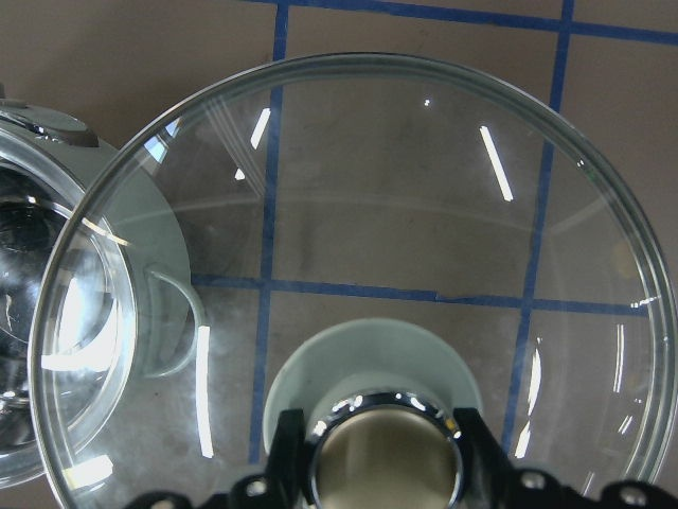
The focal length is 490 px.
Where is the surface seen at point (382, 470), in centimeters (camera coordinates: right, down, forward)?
(1.0, 5.6, 12.5)

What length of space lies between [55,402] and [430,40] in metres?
0.367

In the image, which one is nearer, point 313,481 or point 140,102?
point 313,481

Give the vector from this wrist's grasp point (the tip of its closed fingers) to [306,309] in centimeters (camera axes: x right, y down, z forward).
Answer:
(-4.3, -1.2, 24.4)

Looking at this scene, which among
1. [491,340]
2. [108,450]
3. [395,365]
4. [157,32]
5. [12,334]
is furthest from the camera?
[491,340]

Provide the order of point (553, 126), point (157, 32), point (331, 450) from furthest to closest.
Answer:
point (157, 32) > point (553, 126) > point (331, 450)

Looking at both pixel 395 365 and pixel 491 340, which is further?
pixel 491 340

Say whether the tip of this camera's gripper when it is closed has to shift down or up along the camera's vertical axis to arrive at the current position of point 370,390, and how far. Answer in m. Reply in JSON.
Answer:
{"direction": "up", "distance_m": 0.022}

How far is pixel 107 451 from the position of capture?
8.95 inches

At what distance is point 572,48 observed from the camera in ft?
1.344

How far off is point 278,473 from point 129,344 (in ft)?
0.556

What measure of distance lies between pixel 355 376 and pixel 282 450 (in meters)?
0.030

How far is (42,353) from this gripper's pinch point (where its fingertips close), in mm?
122

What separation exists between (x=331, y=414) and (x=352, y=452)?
1.1cm

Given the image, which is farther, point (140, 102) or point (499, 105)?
point (140, 102)

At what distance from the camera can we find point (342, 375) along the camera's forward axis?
148mm

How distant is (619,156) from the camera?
426 mm

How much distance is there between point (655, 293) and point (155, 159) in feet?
0.636

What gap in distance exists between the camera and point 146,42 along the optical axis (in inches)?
15.60

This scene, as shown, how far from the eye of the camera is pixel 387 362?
0.490 feet

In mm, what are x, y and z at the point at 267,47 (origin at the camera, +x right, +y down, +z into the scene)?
(-64, -167, 400)

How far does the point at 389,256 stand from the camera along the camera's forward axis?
1.355 ft

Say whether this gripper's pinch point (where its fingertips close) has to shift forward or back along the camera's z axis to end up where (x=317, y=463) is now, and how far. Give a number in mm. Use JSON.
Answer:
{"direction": "back", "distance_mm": 33}

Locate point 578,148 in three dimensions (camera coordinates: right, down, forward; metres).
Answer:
(0.085, -0.037, 0.178)

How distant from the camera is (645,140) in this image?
424 mm

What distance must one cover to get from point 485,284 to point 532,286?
1.51 inches

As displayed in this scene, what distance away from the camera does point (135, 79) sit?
0.400 m
